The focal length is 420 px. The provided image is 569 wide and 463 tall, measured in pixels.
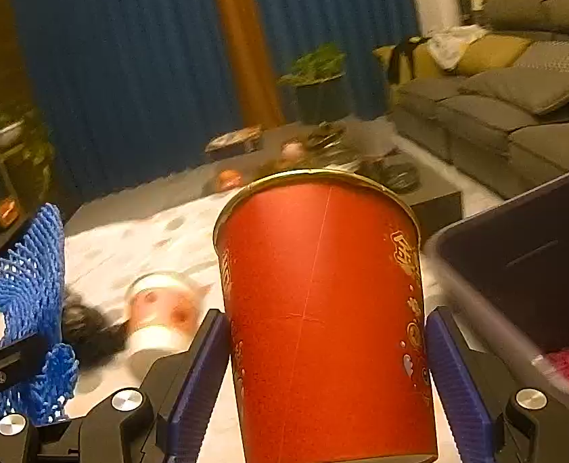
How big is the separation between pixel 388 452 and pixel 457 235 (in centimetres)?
28.2

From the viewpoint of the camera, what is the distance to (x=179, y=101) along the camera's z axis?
10.336 feet

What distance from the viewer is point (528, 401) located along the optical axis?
0.228 feet

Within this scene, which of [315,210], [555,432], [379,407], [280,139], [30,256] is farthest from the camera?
[280,139]

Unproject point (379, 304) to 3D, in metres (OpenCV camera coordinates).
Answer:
(0.025, 0.019, 0.108)

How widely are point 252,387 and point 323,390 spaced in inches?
0.82

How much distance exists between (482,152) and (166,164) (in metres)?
2.503

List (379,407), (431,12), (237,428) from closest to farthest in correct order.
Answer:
(379,407)
(237,428)
(431,12)

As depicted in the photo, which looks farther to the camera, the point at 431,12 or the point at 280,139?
the point at 431,12

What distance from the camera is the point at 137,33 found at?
9.439 ft

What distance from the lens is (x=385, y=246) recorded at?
4.66 inches

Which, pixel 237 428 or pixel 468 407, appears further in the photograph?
pixel 237 428

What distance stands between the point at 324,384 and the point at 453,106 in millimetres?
1979

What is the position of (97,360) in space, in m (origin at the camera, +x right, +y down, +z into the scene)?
(-0.187, 0.127, 0.370)

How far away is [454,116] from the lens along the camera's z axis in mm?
1805

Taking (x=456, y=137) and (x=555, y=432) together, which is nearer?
(x=555, y=432)

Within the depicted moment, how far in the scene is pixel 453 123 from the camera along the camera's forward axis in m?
1.817

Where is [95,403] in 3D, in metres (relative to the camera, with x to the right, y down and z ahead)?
(-0.168, 0.149, 0.317)

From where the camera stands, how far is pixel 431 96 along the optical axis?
2053 mm

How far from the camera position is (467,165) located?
6.112ft

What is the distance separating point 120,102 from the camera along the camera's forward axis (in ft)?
10.105

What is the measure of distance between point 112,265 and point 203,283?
7.14 inches

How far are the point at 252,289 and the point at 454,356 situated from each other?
0.188 ft
